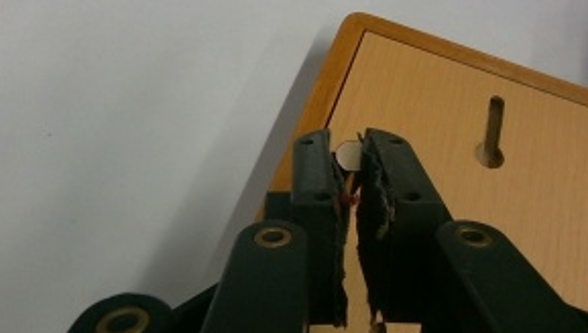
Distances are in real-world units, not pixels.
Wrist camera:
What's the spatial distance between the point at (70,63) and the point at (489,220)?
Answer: 15.0 centimetres
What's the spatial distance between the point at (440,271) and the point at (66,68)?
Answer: 14.3 centimetres
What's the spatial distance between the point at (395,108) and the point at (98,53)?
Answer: 10.7 centimetres
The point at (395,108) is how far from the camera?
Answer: 15.1 centimetres
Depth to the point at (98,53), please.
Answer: 15.9 centimetres
